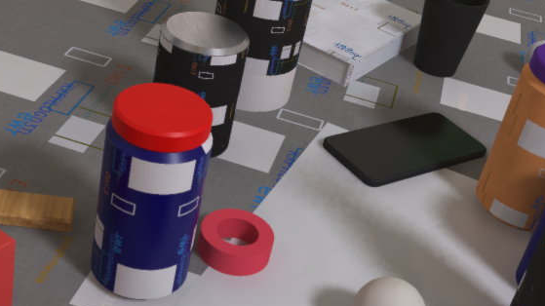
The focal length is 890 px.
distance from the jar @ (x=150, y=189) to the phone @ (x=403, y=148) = 34.5 cm
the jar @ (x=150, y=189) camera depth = 55.5 cm
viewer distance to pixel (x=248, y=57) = 82.3 cm
